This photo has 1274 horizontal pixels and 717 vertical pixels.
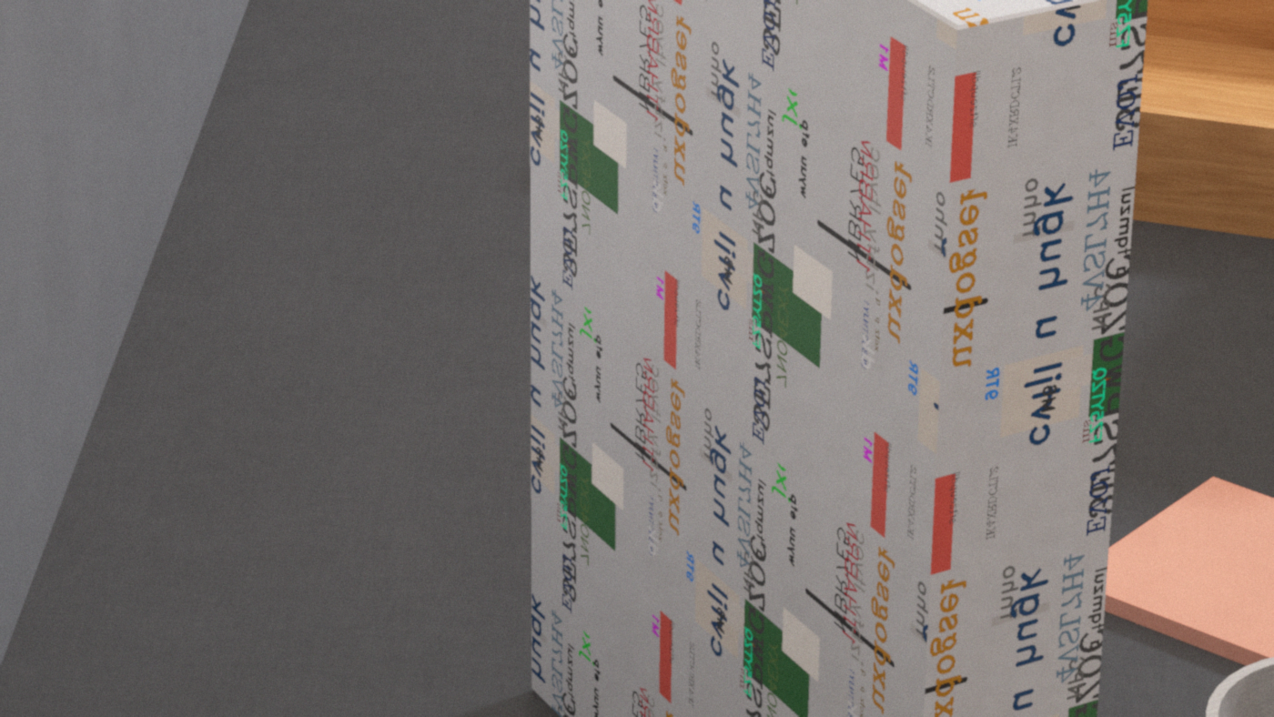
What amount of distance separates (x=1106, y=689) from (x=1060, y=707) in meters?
0.192

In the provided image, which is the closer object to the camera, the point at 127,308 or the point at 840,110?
the point at 840,110

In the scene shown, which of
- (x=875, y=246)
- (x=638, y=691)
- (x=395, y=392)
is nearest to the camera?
(x=875, y=246)

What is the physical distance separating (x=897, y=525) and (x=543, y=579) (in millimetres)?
213

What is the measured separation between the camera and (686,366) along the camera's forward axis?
1052 millimetres

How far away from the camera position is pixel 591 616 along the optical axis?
1138mm

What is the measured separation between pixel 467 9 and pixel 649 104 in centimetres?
64.3

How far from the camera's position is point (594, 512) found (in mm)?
1121

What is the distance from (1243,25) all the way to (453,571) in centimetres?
52.9

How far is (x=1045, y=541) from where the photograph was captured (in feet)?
3.201

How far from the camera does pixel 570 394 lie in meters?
1.119

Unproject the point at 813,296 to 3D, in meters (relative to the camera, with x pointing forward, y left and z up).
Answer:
(0.983, -0.043, 0.015)

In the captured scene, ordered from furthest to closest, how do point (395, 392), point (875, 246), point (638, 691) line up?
point (395, 392), point (638, 691), point (875, 246)

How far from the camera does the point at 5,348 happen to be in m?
1.188

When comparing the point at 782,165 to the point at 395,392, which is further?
the point at 395,392

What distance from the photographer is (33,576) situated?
4.078ft

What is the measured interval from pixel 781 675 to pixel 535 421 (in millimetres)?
137

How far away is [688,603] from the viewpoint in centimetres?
108.1

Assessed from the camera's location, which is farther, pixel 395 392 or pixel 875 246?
pixel 395 392

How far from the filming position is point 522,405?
4.431 feet

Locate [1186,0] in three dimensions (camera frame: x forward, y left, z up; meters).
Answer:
(1.634, -0.224, 0.146)

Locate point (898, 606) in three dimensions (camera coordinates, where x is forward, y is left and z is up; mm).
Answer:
(978, -64, -61)

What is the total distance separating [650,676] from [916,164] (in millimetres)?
237
